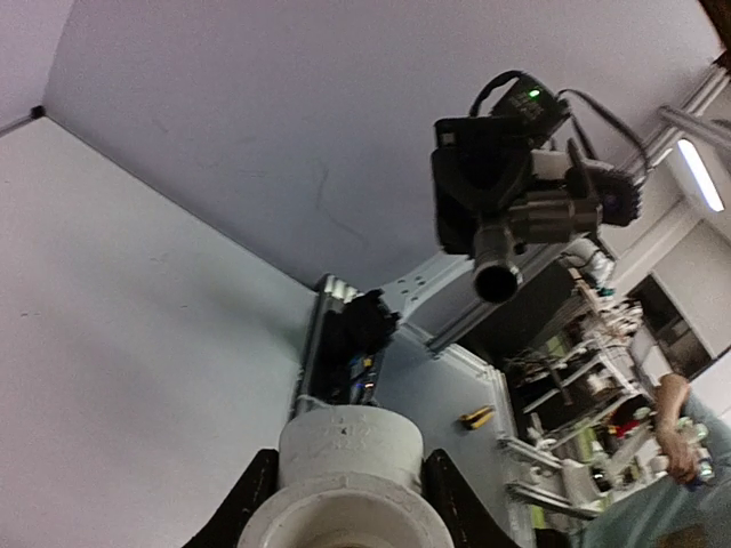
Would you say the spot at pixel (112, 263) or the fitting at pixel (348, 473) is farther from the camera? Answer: That would be the spot at pixel (112, 263).
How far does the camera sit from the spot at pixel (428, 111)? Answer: The camera is 23.6in from the spot at pixel (428, 111).
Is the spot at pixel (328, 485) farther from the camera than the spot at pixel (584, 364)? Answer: No
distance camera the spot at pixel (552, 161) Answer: Somewhere near 9.3in.
